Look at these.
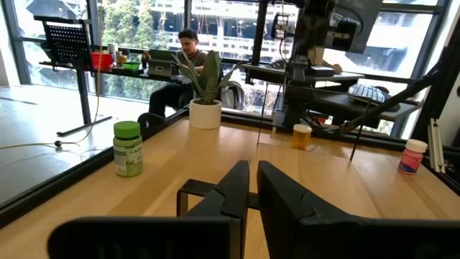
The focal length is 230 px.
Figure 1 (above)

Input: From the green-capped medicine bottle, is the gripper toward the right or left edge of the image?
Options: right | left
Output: right
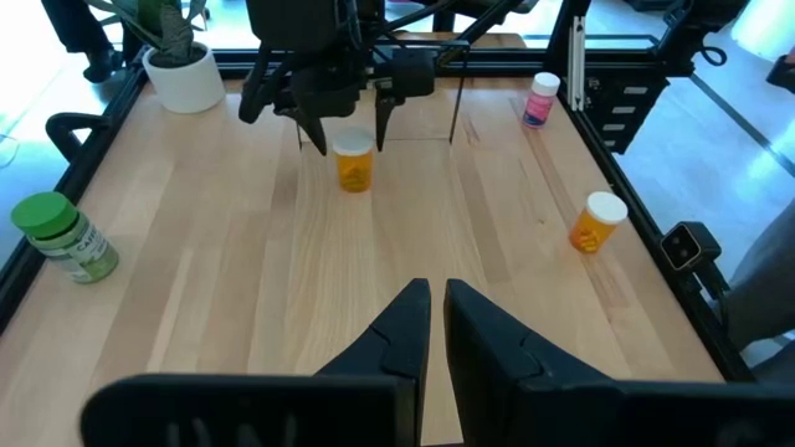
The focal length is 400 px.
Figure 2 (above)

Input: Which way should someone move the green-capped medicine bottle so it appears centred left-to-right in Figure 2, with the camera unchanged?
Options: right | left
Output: right
